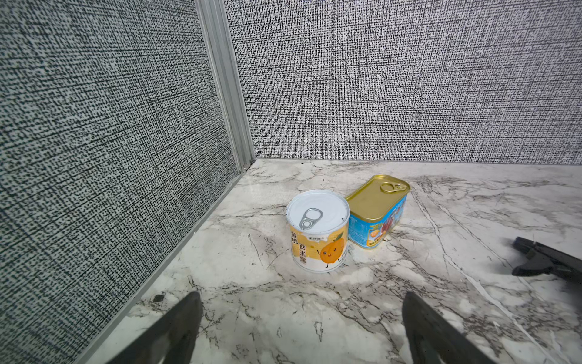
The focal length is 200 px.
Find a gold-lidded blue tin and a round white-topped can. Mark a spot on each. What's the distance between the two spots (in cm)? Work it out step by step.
Gold-lidded blue tin: at (378, 211), depth ≈ 24.3 cm
Round white-topped can: at (317, 232), depth ≈ 20.7 cm
Gap across the image ≈ 7.8 cm
Depth gap = 24.3 − 20.7 = 3.6 cm
Total distance = √(gap across the image² + depth gap²) = √(7.8² + 3.6²) = 8.6 cm
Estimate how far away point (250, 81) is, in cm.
46.6
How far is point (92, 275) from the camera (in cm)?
25.1
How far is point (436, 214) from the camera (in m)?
0.296
